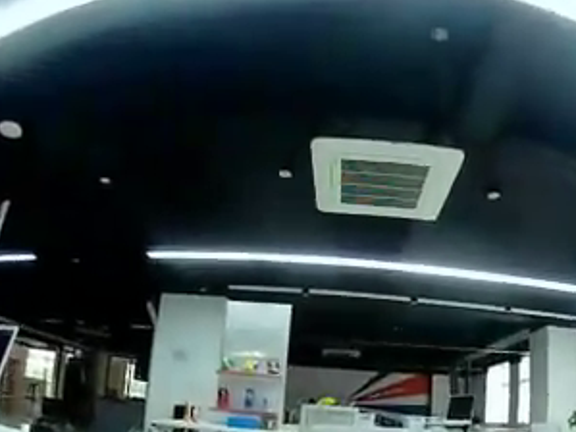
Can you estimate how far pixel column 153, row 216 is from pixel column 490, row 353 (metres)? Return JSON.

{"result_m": 4.69}

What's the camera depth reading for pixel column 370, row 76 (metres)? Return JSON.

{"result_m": 2.17}

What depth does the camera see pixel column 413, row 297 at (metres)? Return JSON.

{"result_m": 5.01}

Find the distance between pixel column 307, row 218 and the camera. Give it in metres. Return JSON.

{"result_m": 3.59}

